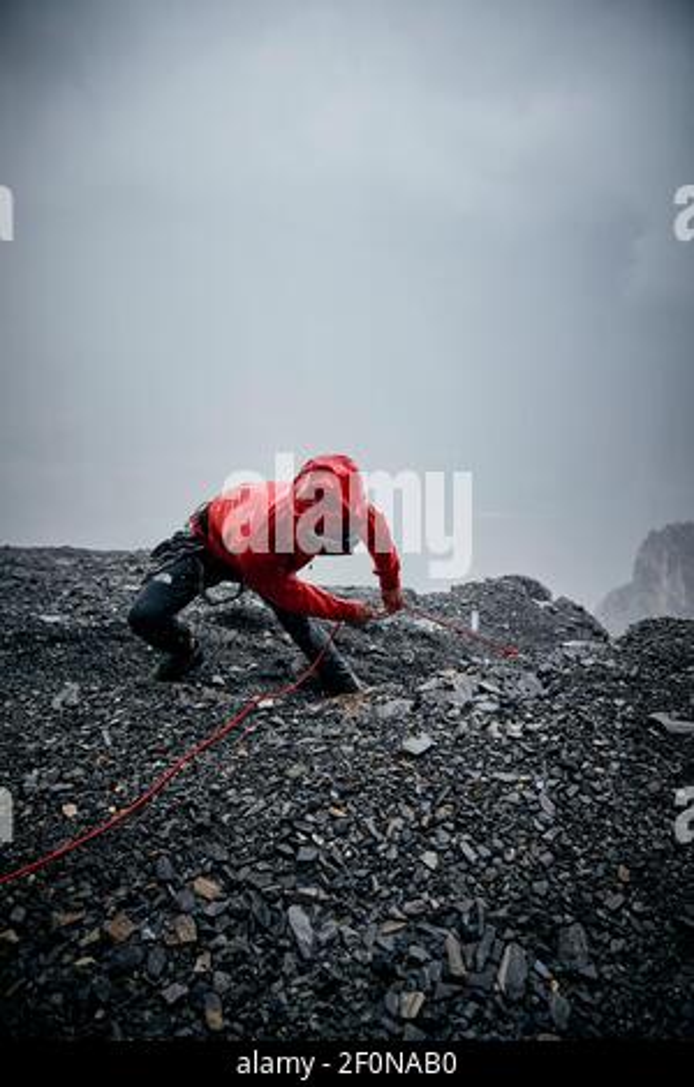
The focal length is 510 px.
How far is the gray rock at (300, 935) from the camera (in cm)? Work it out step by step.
Edge pixels: (291, 905), (310, 957)
True span ≈ 31.9 cm
Span in pixels = √((310 - 291)² + (957 - 905)²) = 55 px
Depth = focal length · true span / span in pixels = 510 · 31.9 / 55 = 295.8 cm
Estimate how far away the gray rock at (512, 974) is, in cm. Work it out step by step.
Edge pixels: (519, 945), (506, 996)
True span ≈ 28.2 cm
Span in pixels = √((519 - 506)² + (996 - 945)²) = 53 px
Depth = focal length · true span / span in pixels = 510 · 28.2 / 53 = 271.4 cm
